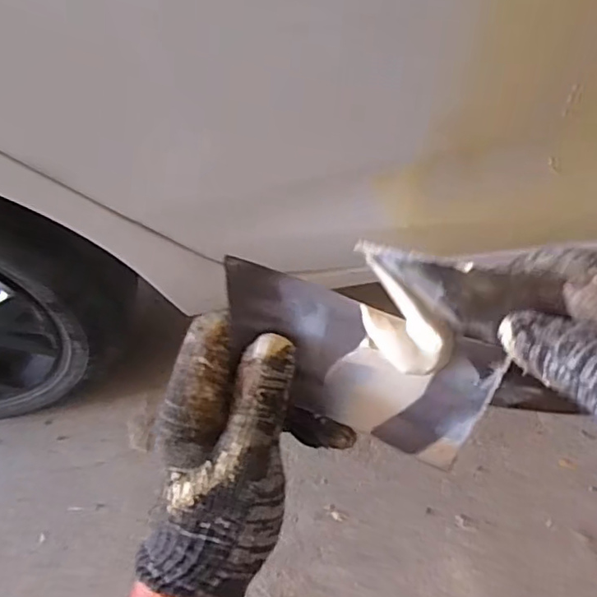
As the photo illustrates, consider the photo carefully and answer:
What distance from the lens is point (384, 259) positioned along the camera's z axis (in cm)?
22.9

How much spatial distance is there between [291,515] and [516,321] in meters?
0.640

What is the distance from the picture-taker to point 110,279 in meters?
0.681

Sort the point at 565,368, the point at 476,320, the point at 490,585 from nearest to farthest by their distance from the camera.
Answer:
the point at 565,368
the point at 476,320
the point at 490,585

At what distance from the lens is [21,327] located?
0.708 metres

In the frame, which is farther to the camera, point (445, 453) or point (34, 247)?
point (34, 247)

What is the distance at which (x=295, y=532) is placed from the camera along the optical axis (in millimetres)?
778

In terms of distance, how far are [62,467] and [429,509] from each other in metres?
0.492

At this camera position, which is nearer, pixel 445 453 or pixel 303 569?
pixel 445 453

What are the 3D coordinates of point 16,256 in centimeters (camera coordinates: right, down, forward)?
(-28.7, -4.2, 60.2)

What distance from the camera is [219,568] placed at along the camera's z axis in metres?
0.250

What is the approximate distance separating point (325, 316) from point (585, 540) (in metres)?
0.642

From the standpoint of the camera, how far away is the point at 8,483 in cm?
78.2

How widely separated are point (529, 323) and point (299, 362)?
10.9 cm

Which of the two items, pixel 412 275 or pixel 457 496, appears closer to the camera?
pixel 412 275

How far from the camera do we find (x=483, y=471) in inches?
31.20

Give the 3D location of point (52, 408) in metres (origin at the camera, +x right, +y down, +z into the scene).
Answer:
(-0.341, 0.152, 0.819)

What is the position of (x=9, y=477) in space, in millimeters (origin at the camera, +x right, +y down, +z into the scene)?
(-385, 238, 786)

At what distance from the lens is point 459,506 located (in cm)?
77.7

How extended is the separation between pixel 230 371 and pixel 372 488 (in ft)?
1.929

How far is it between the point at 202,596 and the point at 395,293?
0.152m

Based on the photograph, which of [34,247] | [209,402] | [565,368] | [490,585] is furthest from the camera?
[490,585]

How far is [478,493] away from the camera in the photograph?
781 millimetres
